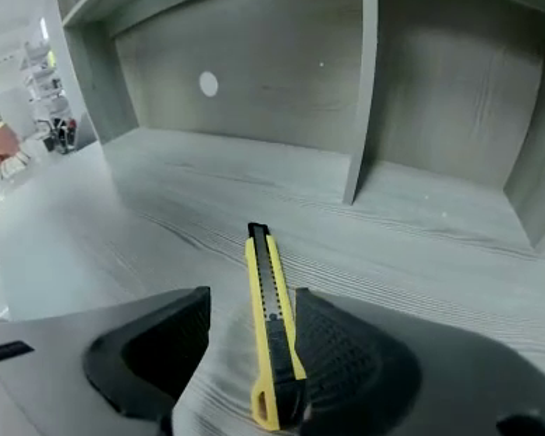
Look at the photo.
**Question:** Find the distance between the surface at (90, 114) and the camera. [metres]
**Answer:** Depth: 0.381 m.

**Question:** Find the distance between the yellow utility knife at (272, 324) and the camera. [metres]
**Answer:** Depth: 0.153 m.

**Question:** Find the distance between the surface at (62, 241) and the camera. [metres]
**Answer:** Depth: 0.213 m.

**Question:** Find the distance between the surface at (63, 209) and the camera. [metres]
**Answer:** Depth: 0.260 m.

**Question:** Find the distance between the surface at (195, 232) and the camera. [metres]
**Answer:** Depth: 0.226 m.

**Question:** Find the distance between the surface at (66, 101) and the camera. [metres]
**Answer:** Depth: 2.286 m.

